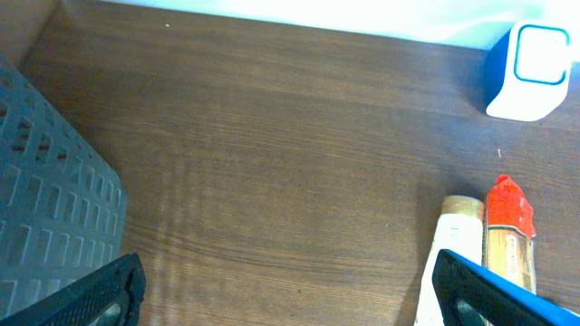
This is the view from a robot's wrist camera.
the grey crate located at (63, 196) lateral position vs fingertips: 20.6 cm to the left
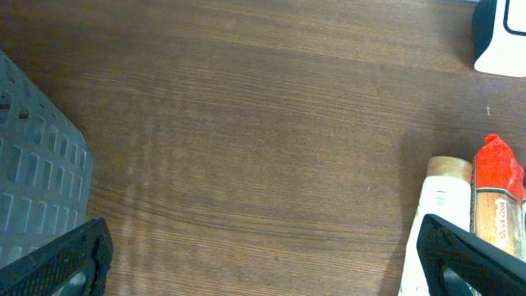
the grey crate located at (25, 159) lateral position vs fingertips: 20.6 cm to the left
